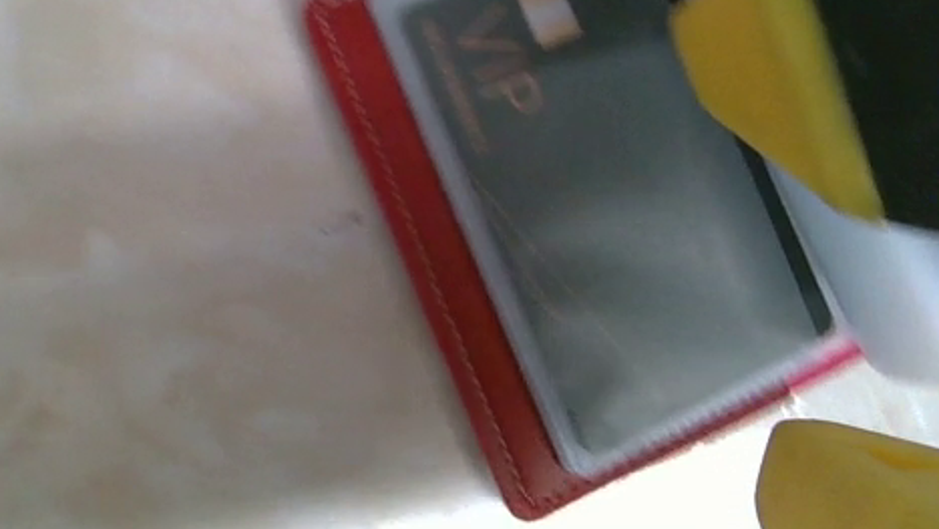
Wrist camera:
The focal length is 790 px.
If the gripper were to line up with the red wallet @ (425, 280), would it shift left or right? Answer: Right.
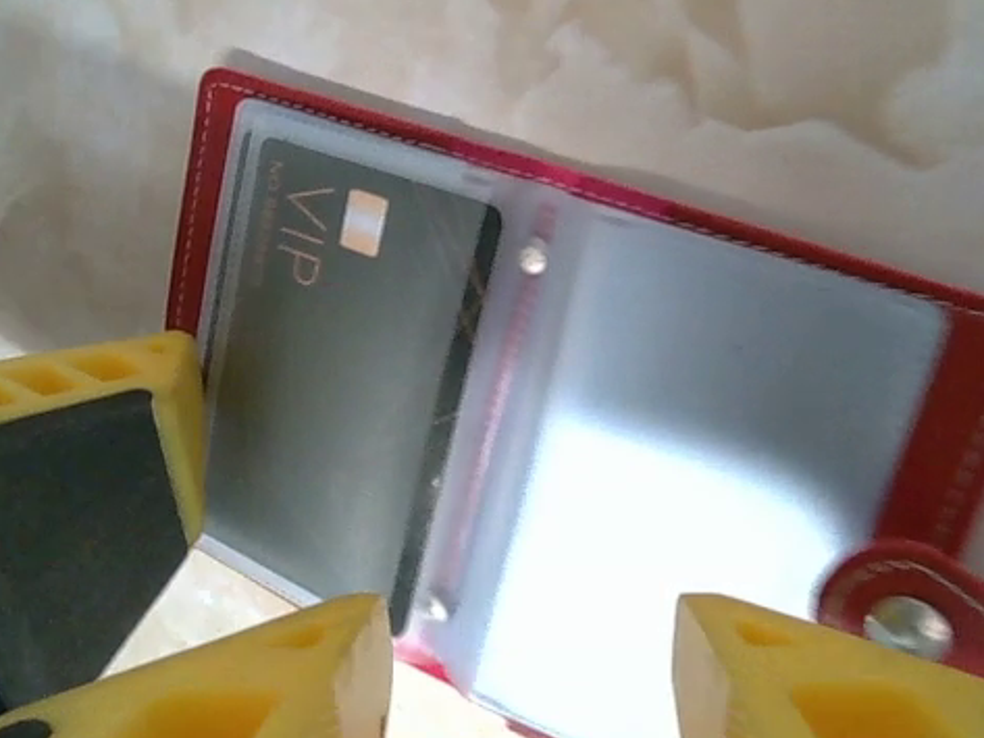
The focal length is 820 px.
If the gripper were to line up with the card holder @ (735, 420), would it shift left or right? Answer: Right.
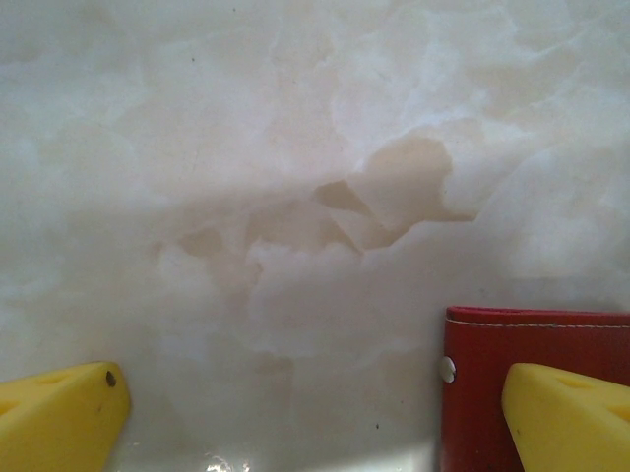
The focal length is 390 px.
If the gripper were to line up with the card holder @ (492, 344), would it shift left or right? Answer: Right.
